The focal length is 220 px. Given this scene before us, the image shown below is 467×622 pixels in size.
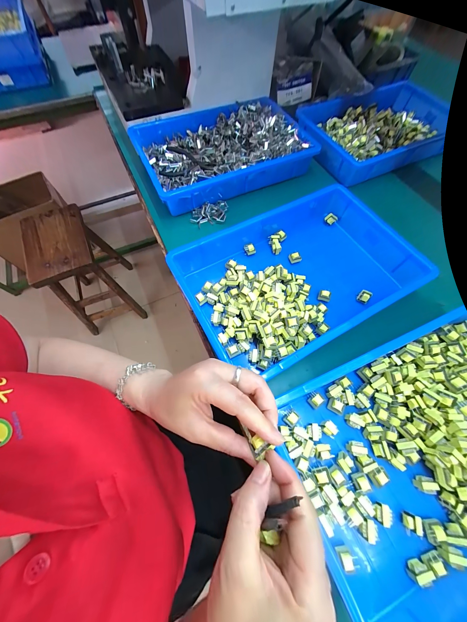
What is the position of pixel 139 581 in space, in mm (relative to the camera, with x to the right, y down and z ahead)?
(-61, 178, 145)

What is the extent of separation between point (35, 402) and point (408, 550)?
41.0 centimetres

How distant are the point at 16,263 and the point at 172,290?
76.4cm

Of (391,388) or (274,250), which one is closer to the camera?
(391,388)

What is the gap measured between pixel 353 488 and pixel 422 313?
300 millimetres

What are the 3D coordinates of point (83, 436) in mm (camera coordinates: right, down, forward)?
(-121, 101, 177)

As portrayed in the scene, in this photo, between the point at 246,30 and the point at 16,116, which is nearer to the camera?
the point at 246,30

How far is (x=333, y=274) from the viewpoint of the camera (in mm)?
420

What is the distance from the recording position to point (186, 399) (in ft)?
0.619

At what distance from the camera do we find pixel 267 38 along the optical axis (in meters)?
0.426

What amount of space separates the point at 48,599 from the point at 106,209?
1.766m

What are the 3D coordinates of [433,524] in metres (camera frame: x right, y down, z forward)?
(0.229, 0.244, 0.252)

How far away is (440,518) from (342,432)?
13.0 cm

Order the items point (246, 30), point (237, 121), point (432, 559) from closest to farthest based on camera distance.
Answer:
point (432, 559) < point (246, 30) < point (237, 121)

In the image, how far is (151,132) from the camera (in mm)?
528

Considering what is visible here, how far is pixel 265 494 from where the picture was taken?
0.509ft

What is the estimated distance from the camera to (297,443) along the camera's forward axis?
0.914ft

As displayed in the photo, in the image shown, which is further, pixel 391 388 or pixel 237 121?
pixel 237 121

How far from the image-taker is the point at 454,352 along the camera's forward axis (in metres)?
0.315

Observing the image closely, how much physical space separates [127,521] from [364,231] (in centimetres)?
51.6

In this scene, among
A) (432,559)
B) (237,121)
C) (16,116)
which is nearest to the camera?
(432,559)

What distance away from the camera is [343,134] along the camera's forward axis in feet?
1.707

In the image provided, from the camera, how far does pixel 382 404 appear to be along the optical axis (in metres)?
0.302
